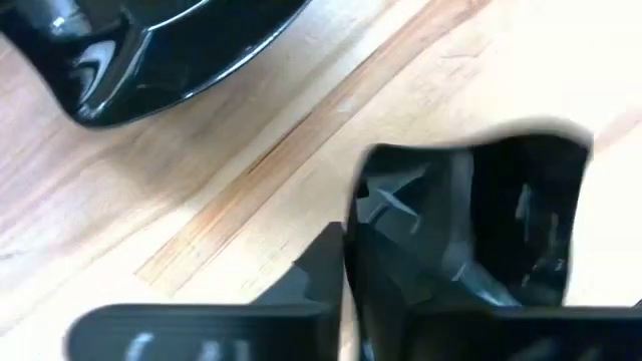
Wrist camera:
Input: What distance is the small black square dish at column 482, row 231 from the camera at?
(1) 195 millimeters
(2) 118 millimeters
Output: (2)
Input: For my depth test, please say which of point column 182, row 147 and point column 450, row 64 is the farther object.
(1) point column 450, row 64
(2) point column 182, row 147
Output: (1)
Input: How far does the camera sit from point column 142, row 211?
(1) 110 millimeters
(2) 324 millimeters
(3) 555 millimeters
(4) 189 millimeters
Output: (1)
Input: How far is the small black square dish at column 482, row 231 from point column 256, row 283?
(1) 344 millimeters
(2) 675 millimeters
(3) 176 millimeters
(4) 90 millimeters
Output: (4)
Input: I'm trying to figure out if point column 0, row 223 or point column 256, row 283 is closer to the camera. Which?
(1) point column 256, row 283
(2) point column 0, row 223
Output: (2)
